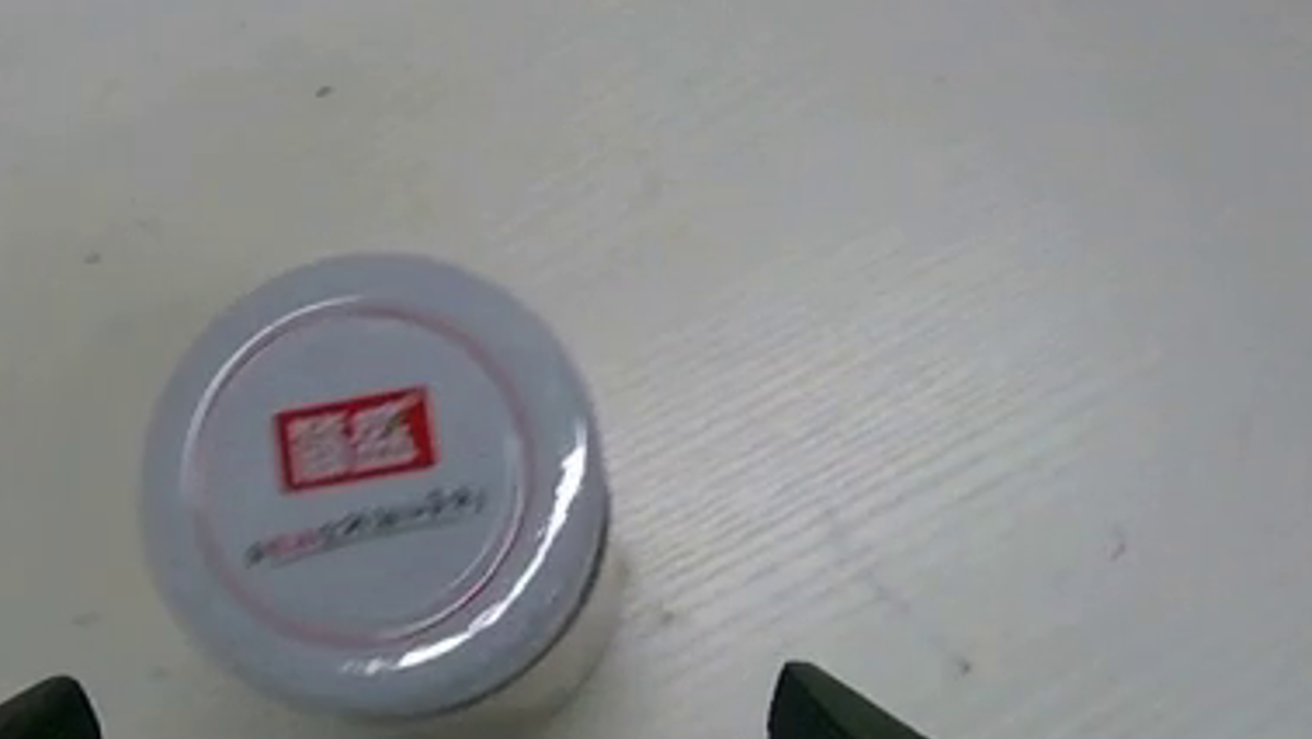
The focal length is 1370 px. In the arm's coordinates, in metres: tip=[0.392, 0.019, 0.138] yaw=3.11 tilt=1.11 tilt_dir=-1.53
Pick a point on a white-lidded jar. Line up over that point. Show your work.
White-lidded jar: pixel (373, 445)
Going straight down, the gripper lands at: (473, 726)
Gap right in the image ≈ -0.011 m
Gap up in the image ≈ 0.037 m
Image right, in the arm's axes = (cos(yaw), sin(yaw)) = (cos(3.11), sin(3.11)) = (-1.000, 0.032)
Image up, in the arm's axes = (-sin(yaw), cos(yaw)) = (-0.032, -1.000)
Move = gap right * image right + gap up * image up = -0.011 * (-1.000, 0.032) + 0.037 * (-0.032, -1.000) = (0.010, -0.037) m
Goal = tip + move = (0.392, 0.019) + (0.010, -0.037) = (0.402, -0.018) m
Length of the move = sqrt(0.010^2 + (-0.037)^2) = 0.038 m
Lined up before moving (within 0.02 m)? 0.038 >= 0.02, so no
